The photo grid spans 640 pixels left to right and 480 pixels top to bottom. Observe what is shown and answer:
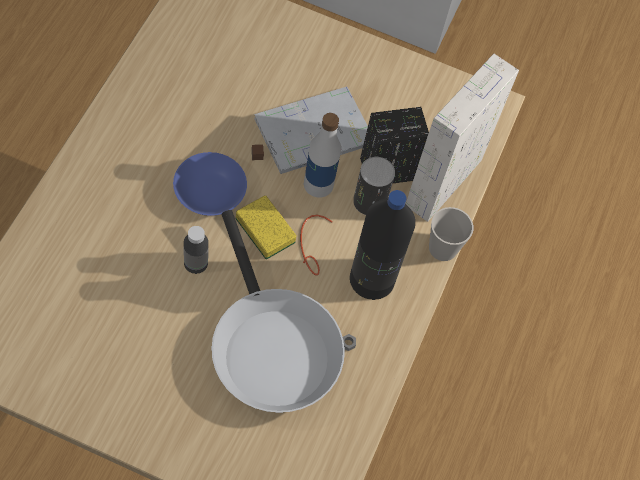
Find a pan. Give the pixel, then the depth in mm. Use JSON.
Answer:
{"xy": [275, 343], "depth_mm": 2128}

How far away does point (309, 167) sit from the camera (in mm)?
2217

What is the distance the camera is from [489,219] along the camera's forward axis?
10.918 feet

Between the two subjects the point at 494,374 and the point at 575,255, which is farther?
the point at 575,255

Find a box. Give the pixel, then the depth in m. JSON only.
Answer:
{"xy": [397, 140], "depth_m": 2.173}

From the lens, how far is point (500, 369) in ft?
10.202

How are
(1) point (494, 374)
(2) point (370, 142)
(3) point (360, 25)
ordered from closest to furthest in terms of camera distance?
(2) point (370, 142) → (1) point (494, 374) → (3) point (360, 25)

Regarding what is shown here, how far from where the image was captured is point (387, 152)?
2.205m

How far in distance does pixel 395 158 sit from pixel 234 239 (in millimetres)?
352

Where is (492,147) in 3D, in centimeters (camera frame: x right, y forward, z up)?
(35.6, 238.5, 19.1)

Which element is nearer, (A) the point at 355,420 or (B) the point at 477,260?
(A) the point at 355,420

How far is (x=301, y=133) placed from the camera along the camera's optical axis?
233.8 centimetres

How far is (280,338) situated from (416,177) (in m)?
0.401

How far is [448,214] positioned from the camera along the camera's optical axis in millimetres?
2213

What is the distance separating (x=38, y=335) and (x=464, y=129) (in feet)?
2.788

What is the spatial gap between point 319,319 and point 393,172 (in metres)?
0.313

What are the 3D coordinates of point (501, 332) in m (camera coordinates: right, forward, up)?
(0.497, 3.162, -0.253)

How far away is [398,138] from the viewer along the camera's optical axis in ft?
7.134

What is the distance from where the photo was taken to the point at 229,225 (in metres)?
2.161
